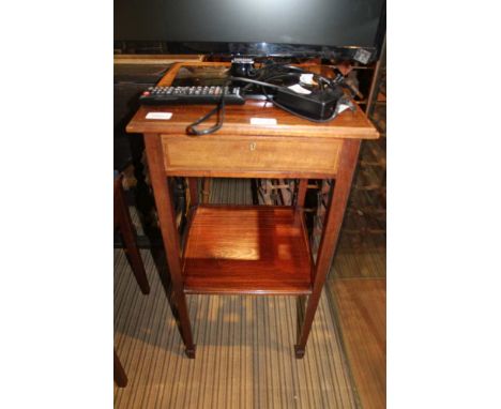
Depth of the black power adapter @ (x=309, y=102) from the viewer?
Approximately 0.665 meters.
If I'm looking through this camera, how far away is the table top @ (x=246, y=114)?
Approximately 0.697 meters.
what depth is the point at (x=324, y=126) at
Approximately 0.659 meters.
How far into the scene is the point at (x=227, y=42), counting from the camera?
Approximately 0.778 meters.
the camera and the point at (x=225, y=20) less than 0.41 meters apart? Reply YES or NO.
NO.
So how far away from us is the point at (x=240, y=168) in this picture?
Approximately 0.718 meters.
